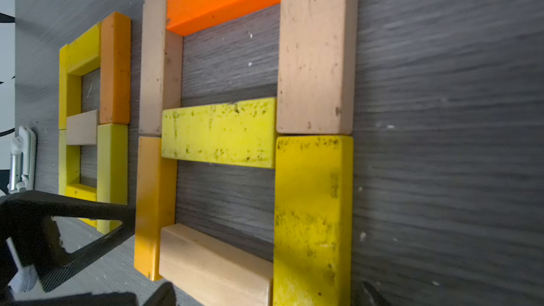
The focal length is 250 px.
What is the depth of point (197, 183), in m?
0.167
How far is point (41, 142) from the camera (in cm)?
42.3
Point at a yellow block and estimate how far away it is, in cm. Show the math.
Pixel: (313, 160)
Edge pixels: (273, 253), (350, 255)
Apparent span = √((350 - 273)² + (255 - 253)²) = 77 px
True span ≈ 3.2 cm
Distance = focal length × true span / apparent span = 250 × 3.2 / 77 = 10.4 cm
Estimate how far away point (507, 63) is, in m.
0.075
